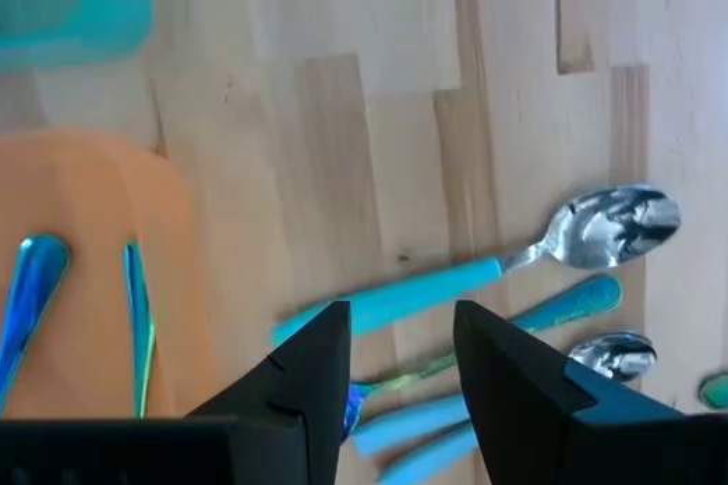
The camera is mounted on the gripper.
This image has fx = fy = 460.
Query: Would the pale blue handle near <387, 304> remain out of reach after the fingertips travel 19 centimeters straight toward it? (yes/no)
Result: No
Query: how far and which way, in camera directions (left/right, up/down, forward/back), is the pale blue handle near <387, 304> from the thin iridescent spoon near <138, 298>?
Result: 11.4 centimeters right, 0.3 centimeters down, 0.4 centimeters forward
